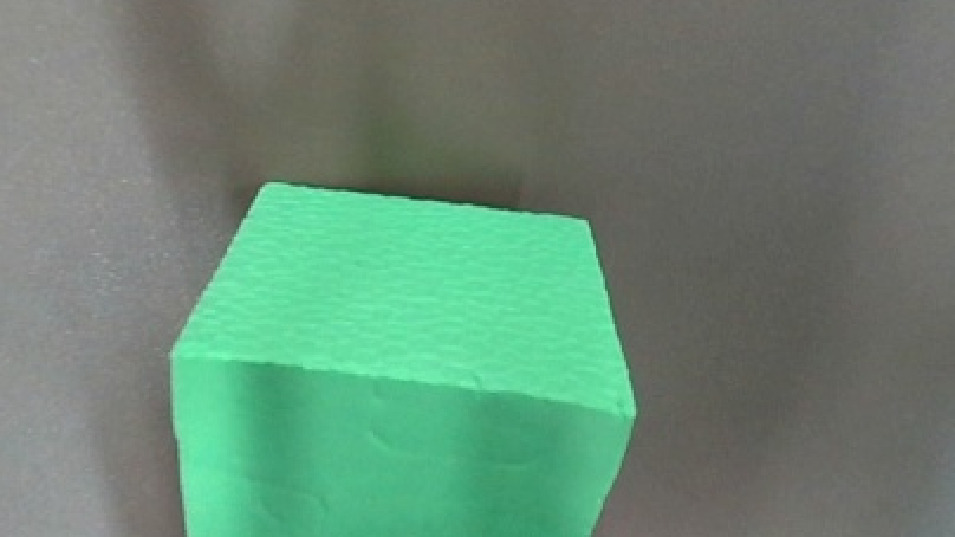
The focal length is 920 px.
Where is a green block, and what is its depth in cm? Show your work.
Pixel: (405, 398)
Edge pixels: (179, 437), (609, 480)
Span in the image = √((609 − 179)² + (480 − 437)²) = 432 px
Real span ≈ 5.4 cm
Distance = focal length × real span / span in the image = 920 × 5.4 / 432 = 11.5 cm
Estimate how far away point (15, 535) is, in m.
0.202
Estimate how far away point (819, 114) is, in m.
0.171
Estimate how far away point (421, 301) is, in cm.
12.8
